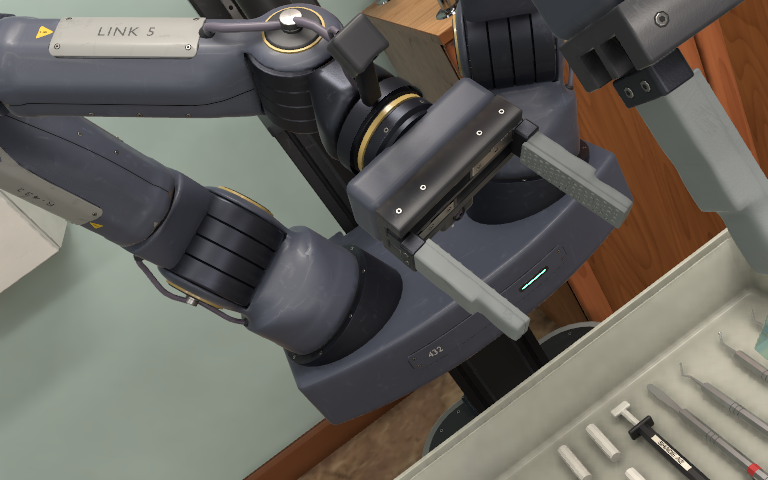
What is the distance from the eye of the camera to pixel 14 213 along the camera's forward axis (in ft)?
3.83

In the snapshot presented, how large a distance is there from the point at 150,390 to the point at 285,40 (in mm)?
1313

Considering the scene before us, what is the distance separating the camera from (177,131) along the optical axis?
1.35 meters

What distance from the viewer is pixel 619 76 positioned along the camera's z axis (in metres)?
0.21

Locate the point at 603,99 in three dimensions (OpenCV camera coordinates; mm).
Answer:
(388, -248, 1175)

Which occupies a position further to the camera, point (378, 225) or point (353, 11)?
point (353, 11)

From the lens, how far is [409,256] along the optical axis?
38.9 cm

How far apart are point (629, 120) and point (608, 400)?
2.441 feet

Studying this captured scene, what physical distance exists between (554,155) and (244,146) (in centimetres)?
108.7

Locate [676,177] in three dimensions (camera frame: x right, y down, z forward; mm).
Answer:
(571, -122, 1299)

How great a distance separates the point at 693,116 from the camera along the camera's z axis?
0.682 ft

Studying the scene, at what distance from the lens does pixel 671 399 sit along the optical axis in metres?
0.57

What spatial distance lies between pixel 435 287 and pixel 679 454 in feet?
1.04

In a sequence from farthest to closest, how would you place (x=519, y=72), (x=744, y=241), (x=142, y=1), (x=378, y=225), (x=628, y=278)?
(x=628, y=278), (x=142, y=1), (x=519, y=72), (x=378, y=225), (x=744, y=241)

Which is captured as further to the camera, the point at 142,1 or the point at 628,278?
the point at 628,278

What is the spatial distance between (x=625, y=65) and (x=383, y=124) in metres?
0.21

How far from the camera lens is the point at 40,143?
551 mm

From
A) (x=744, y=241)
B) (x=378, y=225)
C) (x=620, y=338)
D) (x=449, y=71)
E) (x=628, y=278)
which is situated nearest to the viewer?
(x=744, y=241)

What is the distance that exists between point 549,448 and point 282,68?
1.341ft

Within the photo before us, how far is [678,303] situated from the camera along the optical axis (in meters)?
0.59

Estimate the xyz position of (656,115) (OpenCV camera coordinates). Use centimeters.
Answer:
(9.0, -4.1, 21.9)

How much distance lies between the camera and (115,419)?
1552 mm

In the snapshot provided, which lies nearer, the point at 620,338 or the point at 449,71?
the point at 620,338
